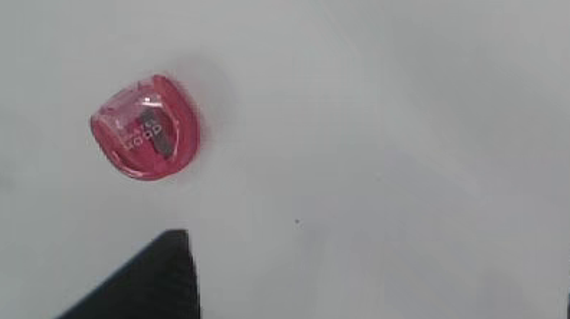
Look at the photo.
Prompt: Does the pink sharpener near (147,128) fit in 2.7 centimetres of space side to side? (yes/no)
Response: no

